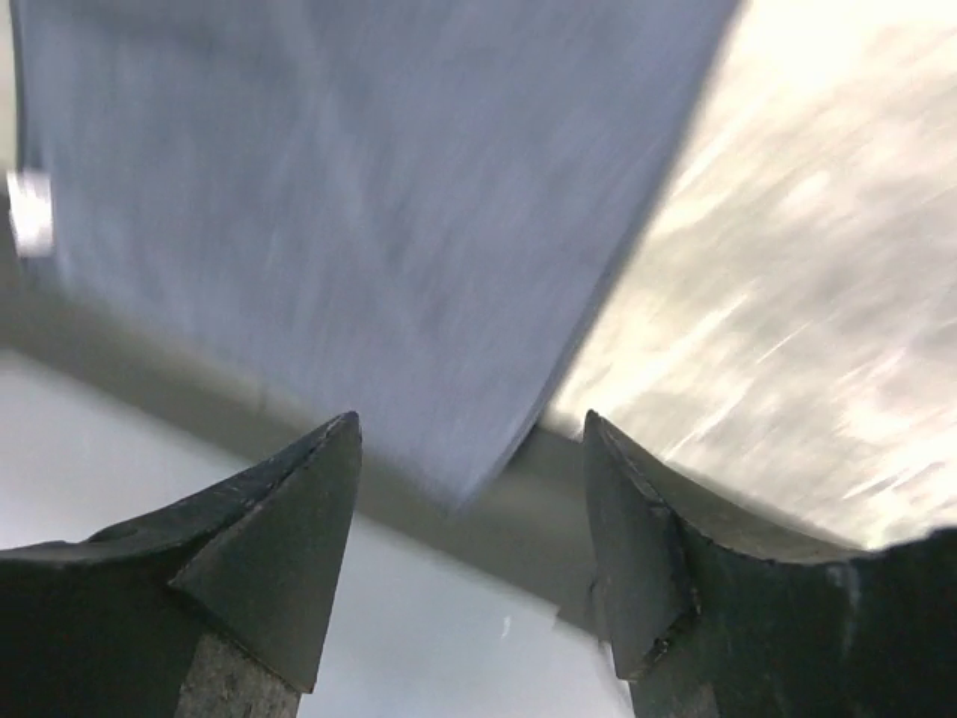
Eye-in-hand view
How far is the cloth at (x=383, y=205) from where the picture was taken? 0.256 m
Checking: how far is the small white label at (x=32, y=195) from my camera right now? 0.308 m
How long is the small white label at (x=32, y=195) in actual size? 0.048 m
